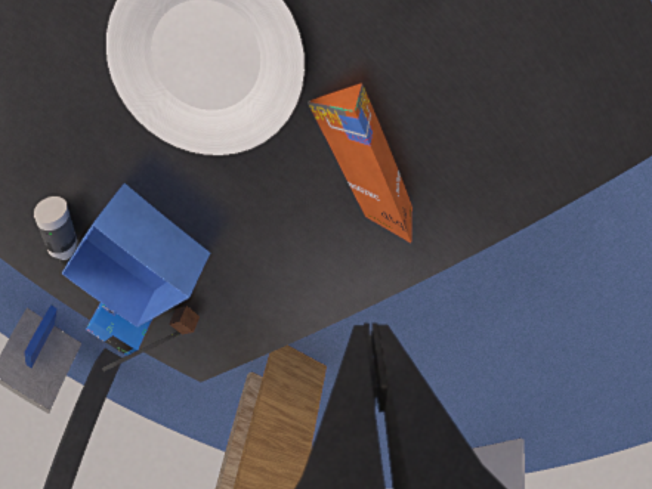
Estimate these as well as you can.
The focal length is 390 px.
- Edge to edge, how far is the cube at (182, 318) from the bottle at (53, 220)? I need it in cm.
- 18.7 cm
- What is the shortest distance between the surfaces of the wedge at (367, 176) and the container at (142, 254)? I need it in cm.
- 21.3 cm
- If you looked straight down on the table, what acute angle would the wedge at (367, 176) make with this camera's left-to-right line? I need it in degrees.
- 65 deg
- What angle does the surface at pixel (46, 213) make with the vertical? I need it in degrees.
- 0 deg
